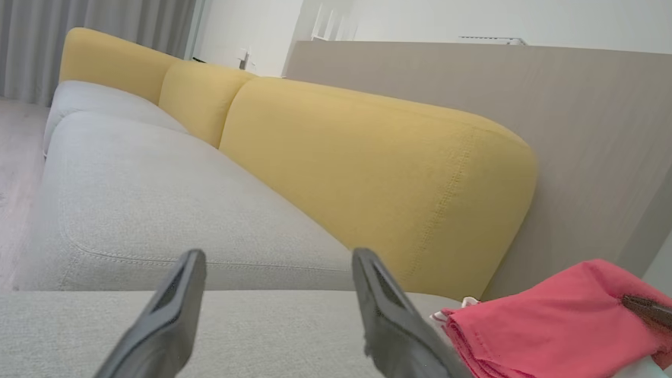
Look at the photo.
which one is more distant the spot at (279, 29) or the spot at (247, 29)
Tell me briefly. The spot at (247, 29), I'd say.
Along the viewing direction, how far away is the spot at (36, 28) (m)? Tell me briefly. That's 2.57 m.
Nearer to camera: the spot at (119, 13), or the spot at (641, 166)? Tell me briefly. It's the spot at (641, 166).
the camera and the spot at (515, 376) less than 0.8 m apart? Yep.
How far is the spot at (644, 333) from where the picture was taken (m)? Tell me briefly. I'd estimate 0.37 m.
